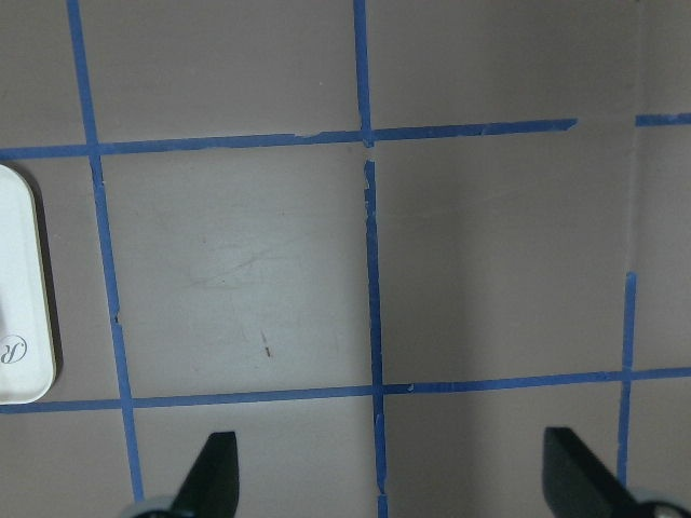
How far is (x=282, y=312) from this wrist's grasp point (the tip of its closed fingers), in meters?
0.316

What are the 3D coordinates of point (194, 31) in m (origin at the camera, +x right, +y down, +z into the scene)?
(-0.129, -0.193, 0.421)

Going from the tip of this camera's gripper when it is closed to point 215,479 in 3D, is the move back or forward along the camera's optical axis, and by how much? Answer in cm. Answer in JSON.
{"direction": "back", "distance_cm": 3.7}

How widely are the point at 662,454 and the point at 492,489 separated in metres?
0.173

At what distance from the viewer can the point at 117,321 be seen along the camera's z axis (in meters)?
0.466

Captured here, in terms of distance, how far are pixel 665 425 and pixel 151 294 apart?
514mm

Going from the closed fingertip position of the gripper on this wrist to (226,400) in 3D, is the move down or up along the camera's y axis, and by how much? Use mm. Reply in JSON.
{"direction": "down", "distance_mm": 77}

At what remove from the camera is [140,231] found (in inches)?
17.76

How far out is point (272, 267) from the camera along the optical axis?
45.9cm

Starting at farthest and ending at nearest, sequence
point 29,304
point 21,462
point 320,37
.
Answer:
point 21,462
point 29,304
point 320,37

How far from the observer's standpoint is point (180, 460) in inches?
19.39

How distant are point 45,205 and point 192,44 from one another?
0.634 ft

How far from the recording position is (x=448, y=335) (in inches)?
18.63

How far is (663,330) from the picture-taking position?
0.476m

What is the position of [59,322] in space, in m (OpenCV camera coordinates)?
(-0.268, 0.057, 0.465)

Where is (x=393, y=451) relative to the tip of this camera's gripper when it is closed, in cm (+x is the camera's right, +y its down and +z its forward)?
(3.2, 13.1, 33.4)

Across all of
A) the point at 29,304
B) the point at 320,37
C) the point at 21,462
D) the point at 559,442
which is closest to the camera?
the point at 559,442

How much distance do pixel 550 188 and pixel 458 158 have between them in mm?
88

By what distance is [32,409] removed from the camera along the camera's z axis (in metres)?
0.480

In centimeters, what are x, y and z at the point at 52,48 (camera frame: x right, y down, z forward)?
(-25.0, -18.0, 42.1)

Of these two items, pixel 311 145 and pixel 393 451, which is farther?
pixel 393 451

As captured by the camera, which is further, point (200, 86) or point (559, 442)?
point (200, 86)

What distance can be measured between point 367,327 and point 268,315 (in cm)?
9.4

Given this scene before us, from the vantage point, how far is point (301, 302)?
0.465 meters

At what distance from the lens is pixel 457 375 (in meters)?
0.480

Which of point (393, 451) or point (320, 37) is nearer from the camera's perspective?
point (320, 37)

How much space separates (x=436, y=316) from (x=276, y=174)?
0.646 feet
